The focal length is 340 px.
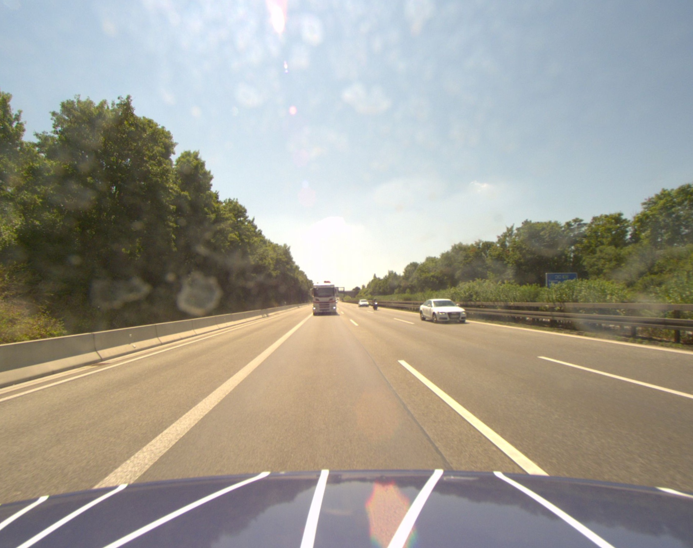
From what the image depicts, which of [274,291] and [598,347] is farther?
[274,291]

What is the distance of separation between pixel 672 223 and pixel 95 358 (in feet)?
199

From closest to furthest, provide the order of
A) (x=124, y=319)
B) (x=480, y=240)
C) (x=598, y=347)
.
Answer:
(x=598, y=347), (x=124, y=319), (x=480, y=240)

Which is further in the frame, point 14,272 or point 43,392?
point 14,272

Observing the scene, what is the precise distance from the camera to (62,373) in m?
7.57

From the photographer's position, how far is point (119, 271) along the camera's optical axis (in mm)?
18534

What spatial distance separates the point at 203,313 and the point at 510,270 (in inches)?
1939

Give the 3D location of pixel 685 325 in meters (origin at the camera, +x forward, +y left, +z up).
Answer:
(9.44, -8.91, -1.41)

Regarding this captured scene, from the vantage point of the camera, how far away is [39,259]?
14.0 m

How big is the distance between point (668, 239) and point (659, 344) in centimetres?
5189

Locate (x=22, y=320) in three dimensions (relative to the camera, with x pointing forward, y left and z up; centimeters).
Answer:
(1100, 1146, -162)

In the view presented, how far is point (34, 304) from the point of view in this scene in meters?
11.9

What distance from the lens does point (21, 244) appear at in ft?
45.9

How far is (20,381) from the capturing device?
650 cm

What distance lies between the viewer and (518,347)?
11036 mm

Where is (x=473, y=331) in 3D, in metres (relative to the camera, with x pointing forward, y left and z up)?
(16.02, -5.83, -2.75)

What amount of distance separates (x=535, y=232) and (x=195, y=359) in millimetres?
59586

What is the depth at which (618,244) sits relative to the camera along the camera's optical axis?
179 feet

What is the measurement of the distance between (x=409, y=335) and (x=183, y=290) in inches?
773

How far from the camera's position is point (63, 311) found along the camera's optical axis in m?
13.2

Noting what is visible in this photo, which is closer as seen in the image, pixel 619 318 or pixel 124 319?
pixel 619 318

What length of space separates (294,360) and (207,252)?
2217 centimetres

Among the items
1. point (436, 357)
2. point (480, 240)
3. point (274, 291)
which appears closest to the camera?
point (436, 357)
